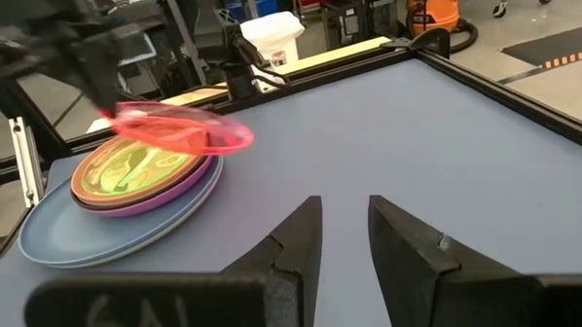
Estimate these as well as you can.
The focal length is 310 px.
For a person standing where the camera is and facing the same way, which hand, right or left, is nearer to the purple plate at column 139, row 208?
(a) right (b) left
b
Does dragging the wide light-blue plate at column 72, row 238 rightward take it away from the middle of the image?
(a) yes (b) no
b
